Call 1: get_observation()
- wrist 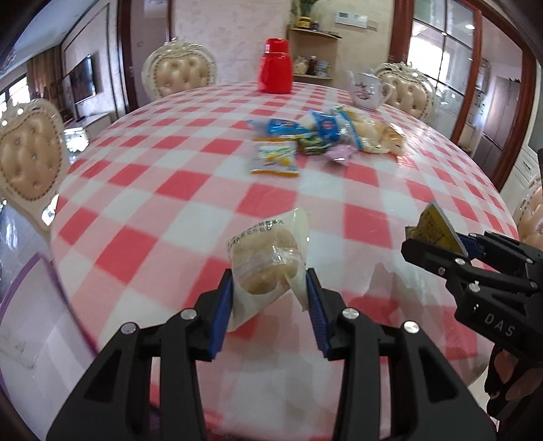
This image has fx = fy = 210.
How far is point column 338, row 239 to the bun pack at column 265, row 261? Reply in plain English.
About 114 mm.
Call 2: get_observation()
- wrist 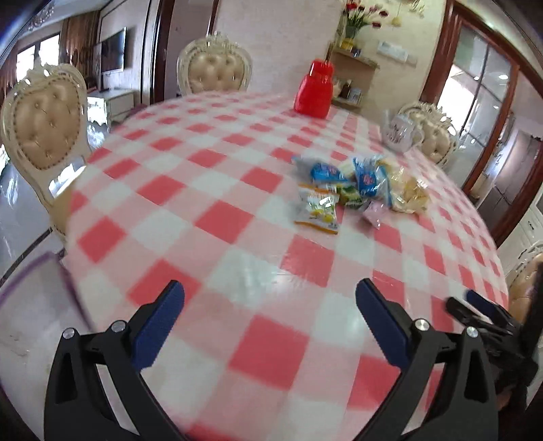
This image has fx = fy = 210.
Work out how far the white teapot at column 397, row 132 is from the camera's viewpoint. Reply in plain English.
It's 613 mm away.
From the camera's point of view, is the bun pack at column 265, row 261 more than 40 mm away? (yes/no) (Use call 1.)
yes
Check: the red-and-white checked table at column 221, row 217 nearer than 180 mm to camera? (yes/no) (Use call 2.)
no
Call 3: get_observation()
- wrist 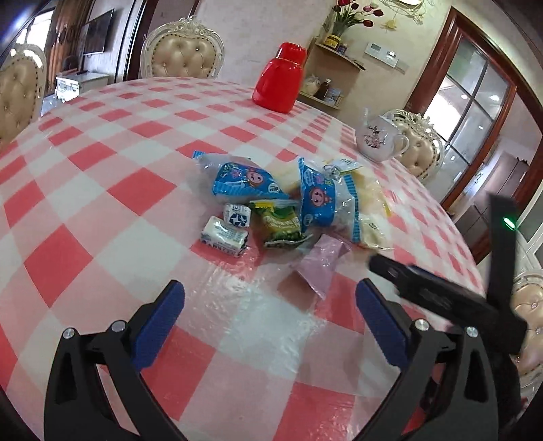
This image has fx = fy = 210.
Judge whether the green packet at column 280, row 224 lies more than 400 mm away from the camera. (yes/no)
no
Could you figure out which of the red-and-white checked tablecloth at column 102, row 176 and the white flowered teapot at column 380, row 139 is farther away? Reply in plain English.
It would be the white flowered teapot.
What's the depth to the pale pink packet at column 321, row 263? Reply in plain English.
Roughly 169 mm.
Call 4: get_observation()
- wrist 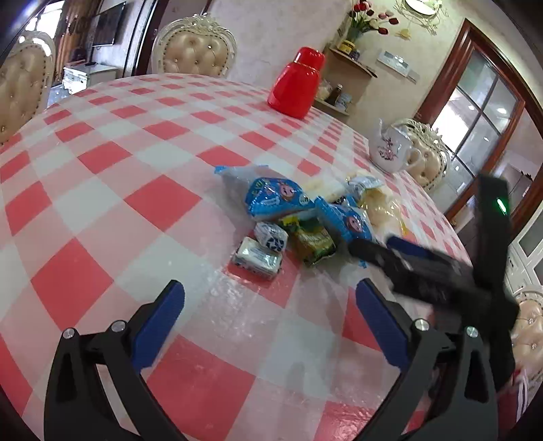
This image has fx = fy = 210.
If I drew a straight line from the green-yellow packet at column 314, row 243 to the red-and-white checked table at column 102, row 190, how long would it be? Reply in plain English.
Best guess: 205 mm.
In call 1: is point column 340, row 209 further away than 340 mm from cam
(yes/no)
no
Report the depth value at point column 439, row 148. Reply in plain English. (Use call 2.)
1059 mm.
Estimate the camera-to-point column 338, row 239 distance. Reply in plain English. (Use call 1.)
Close to 193 mm.
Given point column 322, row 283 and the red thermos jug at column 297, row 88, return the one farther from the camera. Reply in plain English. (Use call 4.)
I'd go with the red thermos jug at column 297, row 88.
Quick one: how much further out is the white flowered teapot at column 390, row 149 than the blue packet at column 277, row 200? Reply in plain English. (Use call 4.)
345 mm.
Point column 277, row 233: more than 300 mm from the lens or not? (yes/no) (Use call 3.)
no
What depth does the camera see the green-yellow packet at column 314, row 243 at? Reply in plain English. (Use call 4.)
The green-yellow packet at column 314, row 243 sits about 182 mm away.
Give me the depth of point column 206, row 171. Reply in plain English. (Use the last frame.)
Point column 206, row 171 sits about 227 mm away.
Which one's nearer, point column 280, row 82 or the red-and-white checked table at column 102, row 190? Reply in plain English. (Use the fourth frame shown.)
Going with the red-and-white checked table at column 102, row 190.
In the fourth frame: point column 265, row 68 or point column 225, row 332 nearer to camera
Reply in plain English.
Closer: point column 225, row 332
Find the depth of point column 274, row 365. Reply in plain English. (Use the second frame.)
Close to 144 mm.
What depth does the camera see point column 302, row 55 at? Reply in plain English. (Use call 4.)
Estimated at 464 mm.
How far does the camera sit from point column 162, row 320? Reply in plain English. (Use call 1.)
Looks like 127 mm.
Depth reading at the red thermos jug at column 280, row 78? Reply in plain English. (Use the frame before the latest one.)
About 508 mm from the camera.
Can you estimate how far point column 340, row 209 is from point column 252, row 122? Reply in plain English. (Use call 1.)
Roughly 225 mm.
